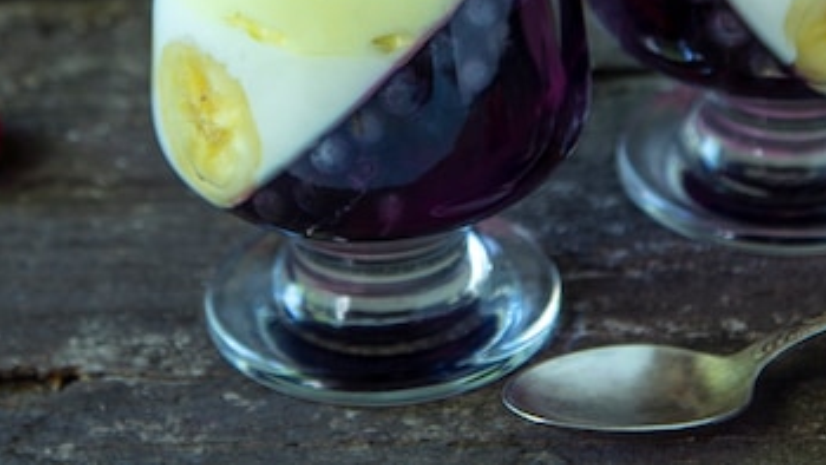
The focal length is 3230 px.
The estimated length of the banana slice located at <206, 123> is 2.9 centimetres.
The segment joining the glass dessert cup located at <366, 48> and the glass foot base located at <385, 315> has a length of 7.2 centimetres.
The object referred to as the glass foot base located at <385, 315> is roughly 6.3 centimetres long.
